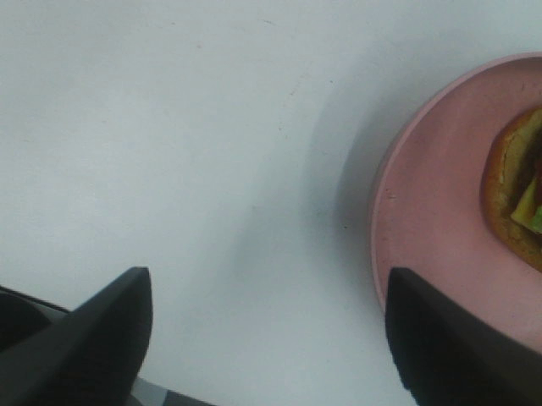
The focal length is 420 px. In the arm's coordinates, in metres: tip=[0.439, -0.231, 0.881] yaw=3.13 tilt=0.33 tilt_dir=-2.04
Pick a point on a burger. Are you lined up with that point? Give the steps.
Burger: pixel (517, 190)
Where the gripper would land: (233, 227)
Gap right in the picture: about 0.148 m
Gap up in the picture: about 0.024 m
Picture right, in the arm's axes = (cos(yaw), sin(yaw)) = (cos(3.13), sin(3.13)) = (-1.000, 0.012)
Picture up, in the arm's axes = (-sin(yaw), cos(yaw)) = (-0.012, -1.000)
Move = gap right * picture right + gap up * picture up = 0.148 * (-1.000, 0.012) + 0.024 * (-0.012, -1.000) = (-0.148, -0.022) m
Target = tip + move = (0.439, -0.231) + (-0.148, -0.022) = (0.291, -0.253) m
Length of the move = sqrt((-0.148)^2 + (-0.022)^2) = 0.150 m
Lined up (within 0.02 m)? 0.150 >= 0.02, so no
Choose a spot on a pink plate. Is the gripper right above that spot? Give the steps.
Pink plate: pixel (423, 221)
Where the gripper would land: (233, 227)
Gap right in the picture: about 0.115 m
Gap up in the picture: about 0.003 m
Picture right, in the arm's axes = (cos(yaw), sin(yaw)) = (cos(3.13), sin(3.13)) = (-1.000, 0.012)
Picture up, in the arm's axes = (-sin(yaw), cos(yaw)) = (-0.012, -1.000)
Move = gap right * picture right + gap up * picture up = 0.115 * (-1.000, 0.012) + 0.003 * (-0.012, -1.000) = (-0.115, -0.002) m
Target = tip + move = (0.439, -0.231) + (-0.115, -0.002) = (0.324, -0.233) m
Length of the move = sqrt((-0.115)^2 + (-0.002)^2) = 0.115 m
Lined up (within 0.02 m)? 0.115 >= 0.02, so no
